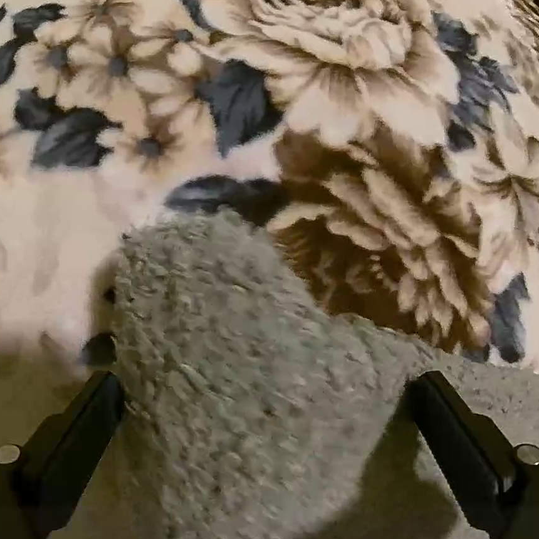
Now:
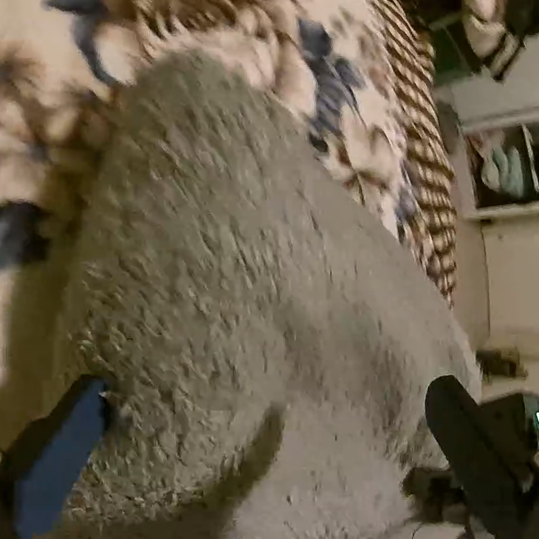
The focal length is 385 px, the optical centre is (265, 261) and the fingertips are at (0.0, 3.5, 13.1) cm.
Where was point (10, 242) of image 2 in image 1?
[65, 143]
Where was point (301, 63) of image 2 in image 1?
[439, 51]
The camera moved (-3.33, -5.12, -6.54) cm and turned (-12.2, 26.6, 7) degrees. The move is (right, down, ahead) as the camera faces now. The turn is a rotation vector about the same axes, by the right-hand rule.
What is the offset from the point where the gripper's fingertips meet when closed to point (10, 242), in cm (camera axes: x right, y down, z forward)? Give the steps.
Match in image 1: (65, 143)
Lens distortion: significant, but it mostly cancels in the depth
With the camera's turn undone = (65, 143) rotated by (12.2, -26.6, -7) degrees = (-360, 3)
Parallax in x = -360 - 10 = -370 px
Pixels from centre = -360 - 265 = -625 px
Depth = (focal length · move right - pixels from centre · move ahead) / parallax = (385 · (-3.33) - (-625) · (-6.54)) / (-370) = (-1282.05 - 4087.5) / (-370) = -5369.55 / (-370) = 14.5 cm
Right of the camera ≈ -11.4 cm
Down from the camera ≈ -0.9 cm
Offset = (right, down, depth) - fingertips = (-11.4, -0.9, 14.5) - (0.0, 3.5, 13.1) = (-11.4, -4.4, 1.4) cm
Is that point where the fingertips would close? no
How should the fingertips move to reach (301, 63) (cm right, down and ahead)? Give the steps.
Match in image 1: (439, 51)
Lens distortion: too large to triangulate
Depth by eye ≈ 29.5 cm
Right of the camera ≈ 3.1 cm
Down from the camera ≈ -16.8 cm
Offset = (right, down, depth) - fingertips = (3.1, -16.8, 29.5) - (0.0, 3.5, 13.1) = (3.1, -20.3, 16.4) cm
Is that point where the fingertips would close? no
